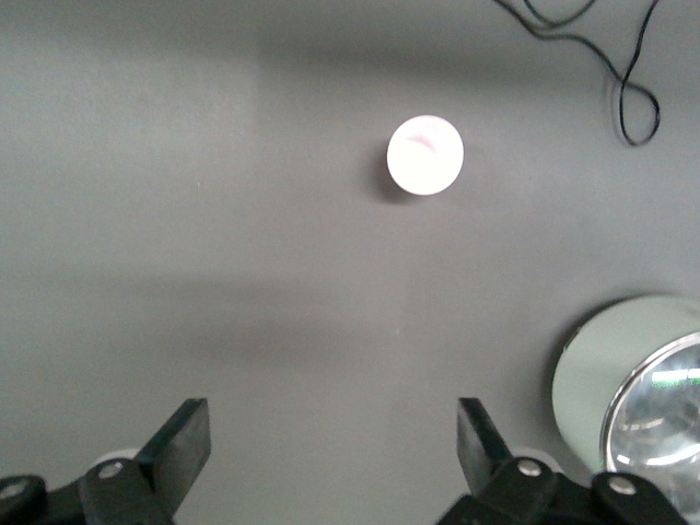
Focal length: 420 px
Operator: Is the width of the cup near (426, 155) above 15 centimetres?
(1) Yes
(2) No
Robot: (2)
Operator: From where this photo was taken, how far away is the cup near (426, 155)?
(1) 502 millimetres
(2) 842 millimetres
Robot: (1)
